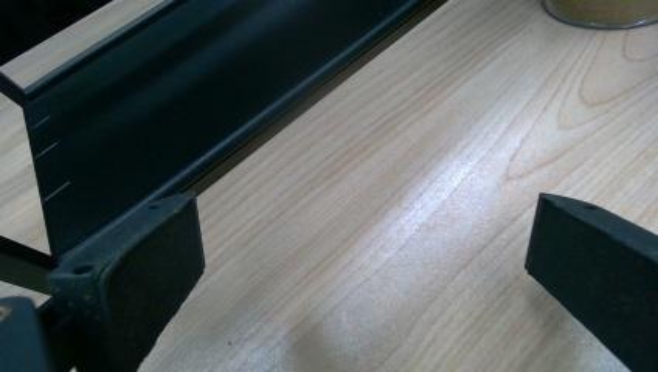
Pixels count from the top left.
The z-distance from the camera to the spot at pixel <511, 261> is 11.9 centimetres.
From the lens, the spot at pixel <183, 42> is about 25.8 centimetres away.
Measured from the camera, the spot at pixel <272, 53> is 21.7 centimetres away.
